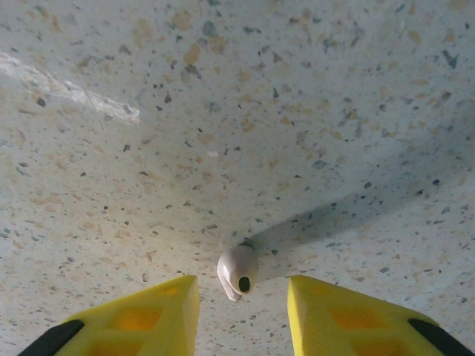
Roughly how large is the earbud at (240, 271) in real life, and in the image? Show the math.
Real size ≈ 1.6 cm
Edge pixels: (230, 248), (250, 292)
Size in pixels = sqrt((250 - 230)^2 + (292 - 248)^2) = 48 px
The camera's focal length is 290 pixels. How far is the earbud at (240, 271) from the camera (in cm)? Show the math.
Depth = focal length * real size / size in pixels = 290 * 1.6 / 48 = 9.7 cm
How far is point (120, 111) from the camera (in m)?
0.071
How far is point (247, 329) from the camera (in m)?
0.143
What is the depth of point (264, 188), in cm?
8.7
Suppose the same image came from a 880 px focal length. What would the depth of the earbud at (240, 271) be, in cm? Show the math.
Depth = focal length * real size / size in pixels = 880 * 1.6 / 48 = 29.3 cm
